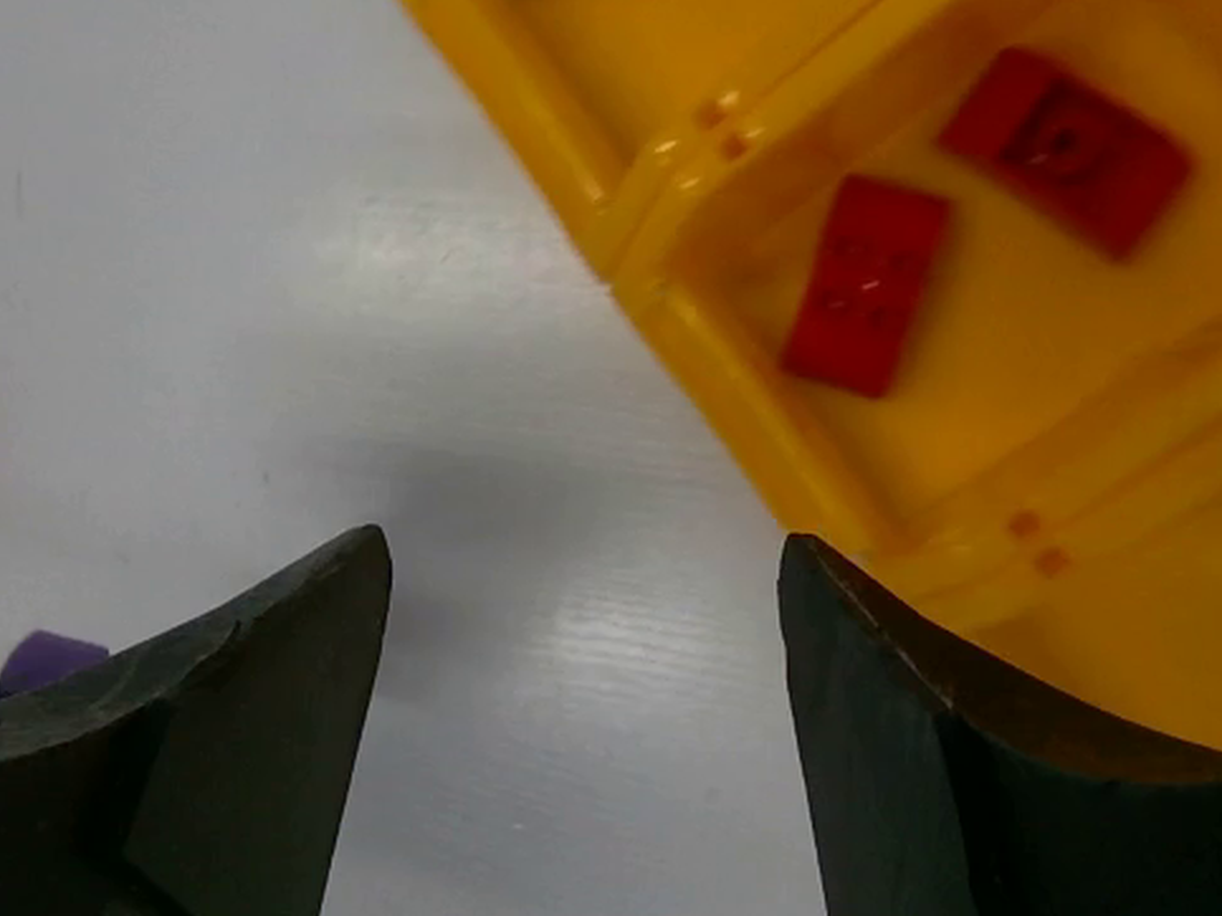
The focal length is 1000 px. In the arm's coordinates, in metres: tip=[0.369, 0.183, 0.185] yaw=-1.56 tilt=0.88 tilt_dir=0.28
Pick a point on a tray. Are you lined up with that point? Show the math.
Tray: at (519, 110)
Where the gripper would land, going straight down: (757, 480)
Offset right in the picture ≈ -0.069 m
Offset up in the picture ≈ 0.108 m
Picture right, in the arm's axes = (cos(yaw), sin(yaw)) = (cos(-1.56), sin(-1.56)) = (0.011, -1.000)
Picture up, in the arm's axes = (-sin(yaw), cos(yaw)) = (1.000, 0.011)
Move = offset right * picture right + offset up * picture up = -0.069 * (0.011, -1.000) + 0.108 * (1.000, 0.011) = (0.107, 0.070) m
Goal = tip + move = (0.369, 0.183) + (0.107, 0.070) = (0.476, 0.253) m
Length of the move = sqrt(0.107^2 + 0.070^2) = 0.128 m
Lined up (within 0.02 m)? 0.128 >= 0.02, so no
